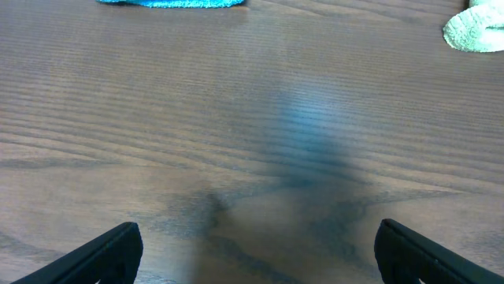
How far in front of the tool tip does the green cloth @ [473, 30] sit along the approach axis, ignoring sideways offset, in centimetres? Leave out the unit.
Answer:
19.2
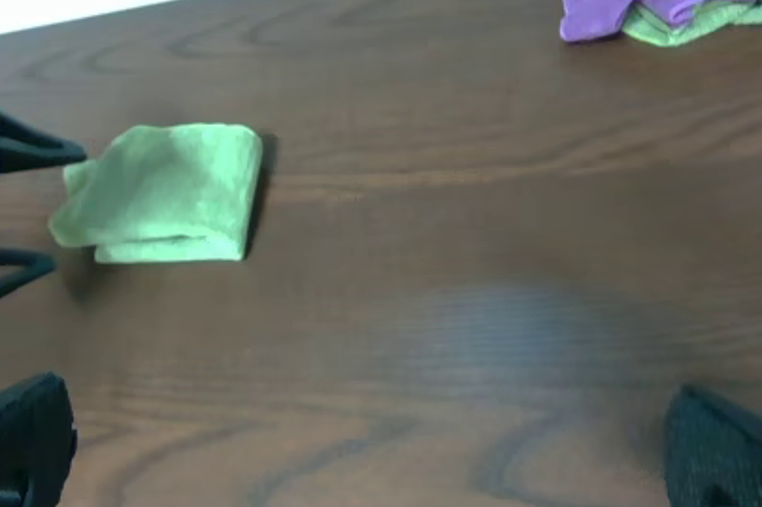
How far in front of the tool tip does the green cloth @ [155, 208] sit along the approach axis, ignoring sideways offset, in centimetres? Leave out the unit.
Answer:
35.6
